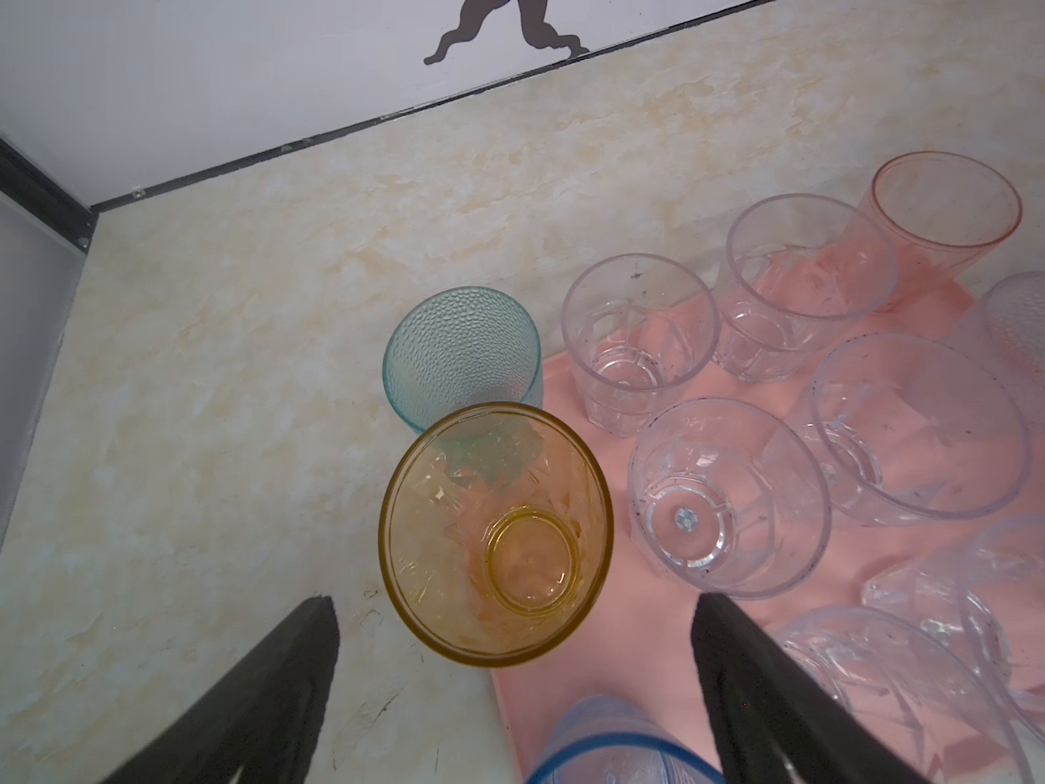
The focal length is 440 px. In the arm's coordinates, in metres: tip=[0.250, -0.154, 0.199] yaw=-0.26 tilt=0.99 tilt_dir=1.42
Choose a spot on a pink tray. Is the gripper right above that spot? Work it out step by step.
Pink tray: pixel (626, 654)
Where the gripper would land: (531, 629)
Error right in the image ≈ 0.040 m
Error up in the image ≈ -0.011 m
Image right, in the arm's axes = (cos(yaw), sin(yaw)) = (cos(-0.26), sin(-0.26)) = (0.966, -0.257)
Image up, in the arm's axes = (-sin(yaw), cos(yaw)) = (0.257, 0.966)
Move = error right * image right + error up * image up = 0.040 * (0.966, -0.257) + (-0.011) * (0.257, 0.966) = (0.036, -0.021) m
Target = tip + move = (0.250, -0.154) + (0.036, -0.021) = (0.286, -0.175) m
Length of the move = sqrt(0.036^2 + (-0.021)^2) = 0.042 m
Lined up (within 0.02 m)? 0.042 >= 0.02, so no
